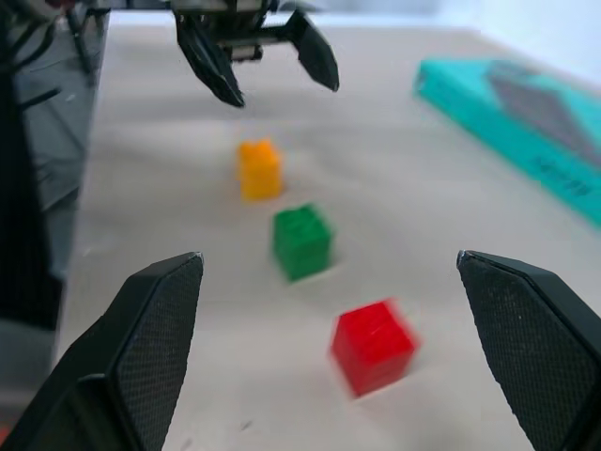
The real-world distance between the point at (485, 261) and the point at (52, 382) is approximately 8.8 cm.
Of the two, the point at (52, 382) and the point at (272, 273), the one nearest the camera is the point at (52, 382).
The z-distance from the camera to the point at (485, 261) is 8.7 cm.
